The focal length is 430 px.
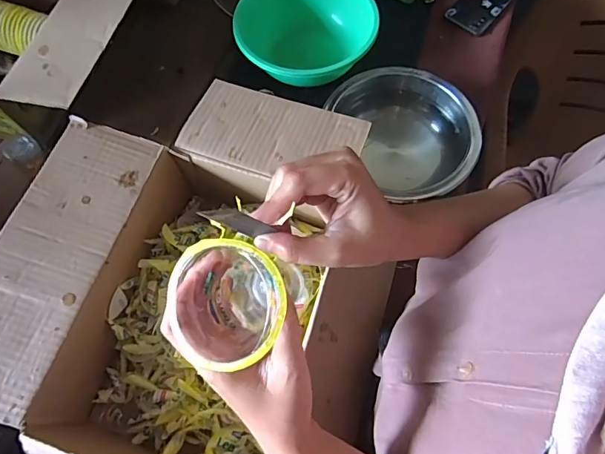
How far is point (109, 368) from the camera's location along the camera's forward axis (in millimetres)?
557

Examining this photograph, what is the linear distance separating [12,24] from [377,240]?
708mm

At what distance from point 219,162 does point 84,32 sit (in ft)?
0.967

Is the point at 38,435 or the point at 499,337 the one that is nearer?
the point at 499,337

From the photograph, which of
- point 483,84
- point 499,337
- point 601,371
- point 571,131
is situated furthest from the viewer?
point 571,131

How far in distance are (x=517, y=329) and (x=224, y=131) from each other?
0.426 meters

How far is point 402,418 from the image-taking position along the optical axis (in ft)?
1.147

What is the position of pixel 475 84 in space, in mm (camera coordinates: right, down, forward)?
(301, -247, 734)

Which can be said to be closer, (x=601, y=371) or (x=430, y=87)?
(x=601, y=371)

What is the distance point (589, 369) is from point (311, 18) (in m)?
0.706

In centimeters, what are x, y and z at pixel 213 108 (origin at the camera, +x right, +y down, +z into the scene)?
(-11.8, -15.8, 57.3)

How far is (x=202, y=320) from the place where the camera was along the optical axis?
0.887ft

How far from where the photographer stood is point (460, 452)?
0.808ft

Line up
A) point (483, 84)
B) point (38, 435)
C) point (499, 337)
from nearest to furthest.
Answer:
point (499, 337) → point (38, 435) → point (483, 84)

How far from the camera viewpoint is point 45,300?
0.471 metres

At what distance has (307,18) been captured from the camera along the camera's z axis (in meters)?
0.741

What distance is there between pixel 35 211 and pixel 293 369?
1.298 feet

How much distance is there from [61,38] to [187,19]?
24.7 centimetres

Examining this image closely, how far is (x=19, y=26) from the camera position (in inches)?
26.25

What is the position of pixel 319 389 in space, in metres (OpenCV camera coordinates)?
(0.018, 0.173, 0.467)

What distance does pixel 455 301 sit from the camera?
1.012ft

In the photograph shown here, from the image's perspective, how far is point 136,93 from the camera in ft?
2.353

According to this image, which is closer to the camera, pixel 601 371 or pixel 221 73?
pixel 601 371
